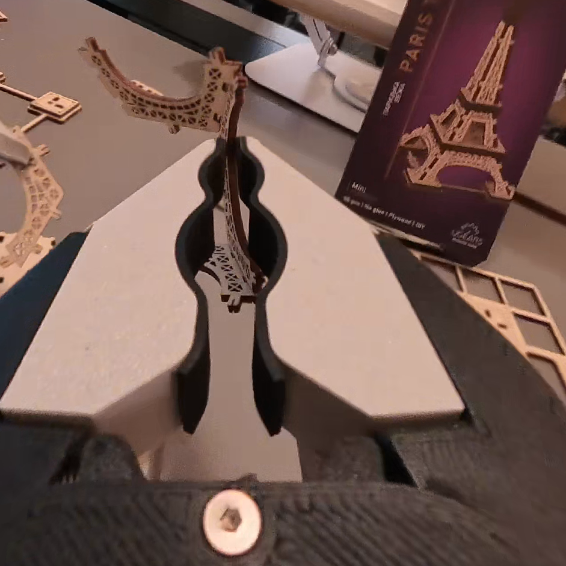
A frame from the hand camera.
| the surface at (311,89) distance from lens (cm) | 42.7 |
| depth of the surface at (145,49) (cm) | 39.1 |
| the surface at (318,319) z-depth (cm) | 8.1 |
